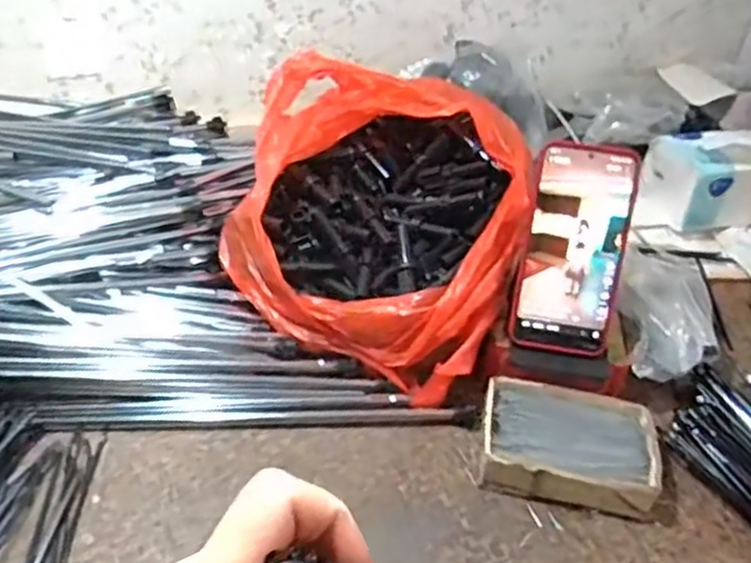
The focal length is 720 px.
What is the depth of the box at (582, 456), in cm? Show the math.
Opposite edges: (483, 429), (662, 465)
Real span parallel to the image plane ≈ 14.1 cm
Span in pixels = √((662 − 483)² + (465 − 429)²) = 183 px
Depth = focal length × real span ÷ span in pixels = 720 × 14.1 ÷ 183 = 55.5 cm
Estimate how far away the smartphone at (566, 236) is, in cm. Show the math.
Opposite edges: (591, 143), (554, 352)
Real span parallel to the image plane ≈ 16.9 cm
Span in pixels = √((591 − 554)² + (352 − 143)²) = 212 px
Depth = focal length × real span ÷ span in pixels = 720 × 16.9 ÷ 212 = 57.4 cm
